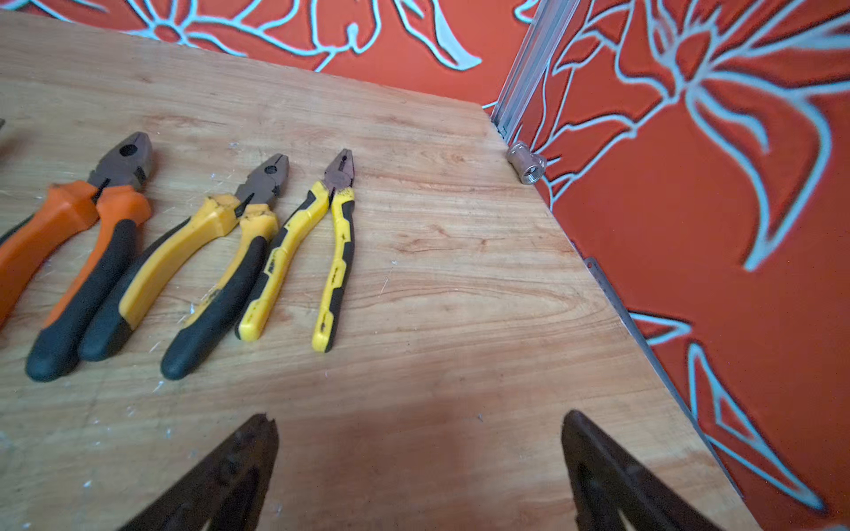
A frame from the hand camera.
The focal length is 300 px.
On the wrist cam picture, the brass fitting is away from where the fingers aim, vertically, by 1.1 inches up.
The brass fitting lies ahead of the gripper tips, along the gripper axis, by 11.6 inches.
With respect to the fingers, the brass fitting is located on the right.
